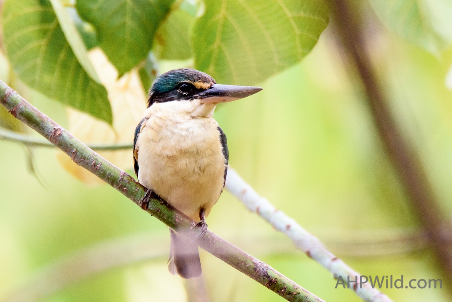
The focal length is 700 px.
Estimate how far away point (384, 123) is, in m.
0.248
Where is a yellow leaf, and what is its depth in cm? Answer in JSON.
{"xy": [122, 118], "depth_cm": 59.8}
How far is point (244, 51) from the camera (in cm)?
50.1
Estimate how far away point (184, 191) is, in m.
0.518
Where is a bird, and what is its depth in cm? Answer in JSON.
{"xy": [184, 151], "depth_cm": 51.9}
